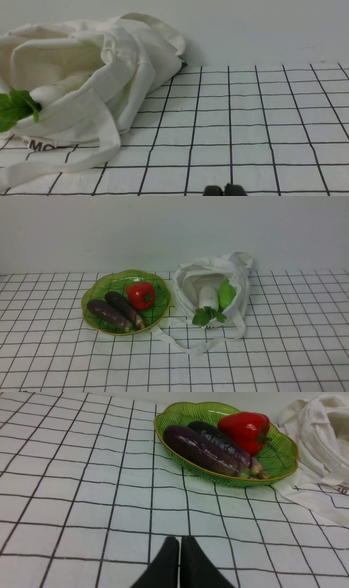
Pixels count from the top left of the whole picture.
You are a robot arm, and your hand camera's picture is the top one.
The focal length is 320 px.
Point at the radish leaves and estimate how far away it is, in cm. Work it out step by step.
Pixel: (4, 107)
Edge pixels: (6, 94), (12, 127)
Apparent span = sqrt((12 - 6)^2 + (127 - 94)^2) = 34 px
Actual span: about 4.1 cm
Depth = focal length * actual span / apparent span = 320 * 4.1 / 34 = 38.6 cm
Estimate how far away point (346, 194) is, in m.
0.333
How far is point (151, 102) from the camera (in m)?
0.484
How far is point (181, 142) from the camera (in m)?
0.402
